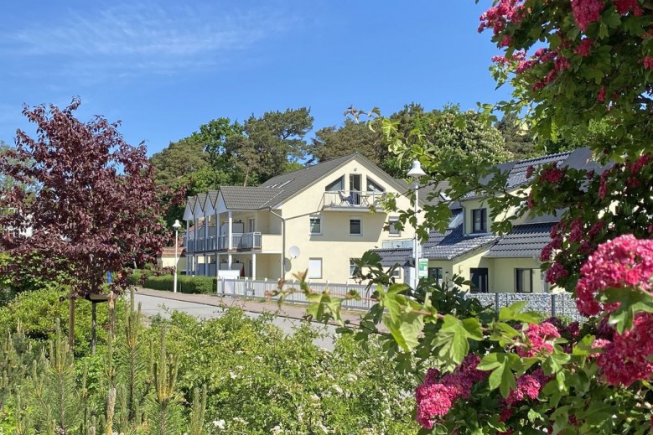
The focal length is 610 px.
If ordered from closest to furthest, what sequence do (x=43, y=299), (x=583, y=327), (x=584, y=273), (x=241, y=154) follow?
(x=584, y=273)
(x=583, y=327)
(x=43, y=299)
(x=241, y=154)

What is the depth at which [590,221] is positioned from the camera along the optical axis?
2891 mm

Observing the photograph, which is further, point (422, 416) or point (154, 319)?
point (154, 319)

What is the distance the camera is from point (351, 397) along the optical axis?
4.94 m

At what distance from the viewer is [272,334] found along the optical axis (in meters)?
6.23

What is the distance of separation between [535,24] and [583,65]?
0.29 m

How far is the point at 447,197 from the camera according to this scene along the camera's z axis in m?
3.71

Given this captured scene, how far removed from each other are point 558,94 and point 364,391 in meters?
3.11

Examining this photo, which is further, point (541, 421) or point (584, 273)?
point (541, 421)

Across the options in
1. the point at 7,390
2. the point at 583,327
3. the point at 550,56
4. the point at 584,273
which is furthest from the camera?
the point at 7,390

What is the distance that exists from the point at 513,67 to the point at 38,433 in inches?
159

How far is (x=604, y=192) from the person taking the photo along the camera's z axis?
9.12ft

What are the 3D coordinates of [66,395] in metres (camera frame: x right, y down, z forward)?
(-1.67, 1.14, 3.89)

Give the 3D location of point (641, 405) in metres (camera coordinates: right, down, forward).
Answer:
(1.01, 0.60, 1.94)

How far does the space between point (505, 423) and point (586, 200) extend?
1.33 meters

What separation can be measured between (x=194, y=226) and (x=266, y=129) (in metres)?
25.6

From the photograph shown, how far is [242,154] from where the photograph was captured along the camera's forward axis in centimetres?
7300

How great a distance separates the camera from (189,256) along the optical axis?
53.8 m

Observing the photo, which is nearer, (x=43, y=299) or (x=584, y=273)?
(x=584, y=273)

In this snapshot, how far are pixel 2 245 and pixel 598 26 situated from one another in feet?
26.7

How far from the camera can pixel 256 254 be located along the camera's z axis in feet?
138

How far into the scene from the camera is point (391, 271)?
2.91m

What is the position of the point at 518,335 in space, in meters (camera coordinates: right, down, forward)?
(0.53, 0.32, 1.67)
